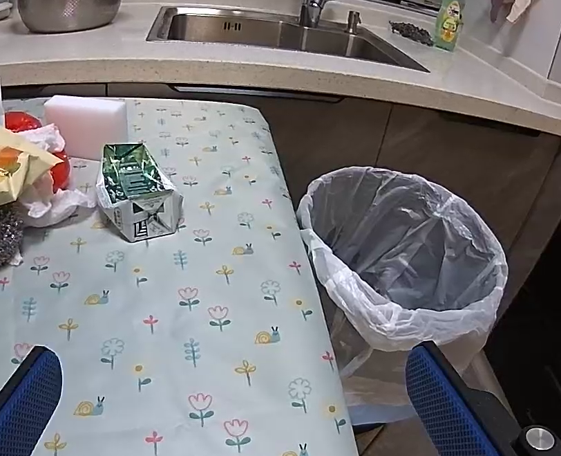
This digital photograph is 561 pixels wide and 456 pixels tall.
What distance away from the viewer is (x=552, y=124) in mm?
825

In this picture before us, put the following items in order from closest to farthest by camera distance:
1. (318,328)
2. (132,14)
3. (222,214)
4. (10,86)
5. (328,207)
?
(318,328) < (222,214) < (328,207) < (10,86) < (132,14)

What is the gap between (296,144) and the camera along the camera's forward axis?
77.2cm

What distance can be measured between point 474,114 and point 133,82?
0.639 meters

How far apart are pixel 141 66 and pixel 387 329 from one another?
20.90 inches

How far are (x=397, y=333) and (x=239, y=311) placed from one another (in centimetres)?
13.5

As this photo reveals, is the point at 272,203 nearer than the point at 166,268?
No

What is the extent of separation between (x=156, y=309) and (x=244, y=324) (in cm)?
6.9

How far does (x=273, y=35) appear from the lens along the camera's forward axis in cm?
108.4

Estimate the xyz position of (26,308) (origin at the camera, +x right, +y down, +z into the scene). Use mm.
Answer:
(-197, 64, 289)

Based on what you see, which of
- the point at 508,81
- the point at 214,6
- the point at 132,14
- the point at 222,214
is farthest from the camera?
the point at 214,6

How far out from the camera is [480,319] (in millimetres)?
371

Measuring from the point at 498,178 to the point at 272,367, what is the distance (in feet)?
2.739

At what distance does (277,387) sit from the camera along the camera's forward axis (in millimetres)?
278

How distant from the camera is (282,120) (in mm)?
736

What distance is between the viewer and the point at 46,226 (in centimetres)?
36.3

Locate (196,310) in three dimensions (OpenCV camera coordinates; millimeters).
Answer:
(-64, 63, 321)

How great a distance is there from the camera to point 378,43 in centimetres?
101.2

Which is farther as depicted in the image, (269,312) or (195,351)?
(269,312)

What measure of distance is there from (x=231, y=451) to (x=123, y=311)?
5.38 inches

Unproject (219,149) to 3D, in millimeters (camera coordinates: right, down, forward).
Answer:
(-76, -99, 534)

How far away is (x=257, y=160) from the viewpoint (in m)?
0.525

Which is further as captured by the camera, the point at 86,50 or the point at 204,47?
the point at 204,47
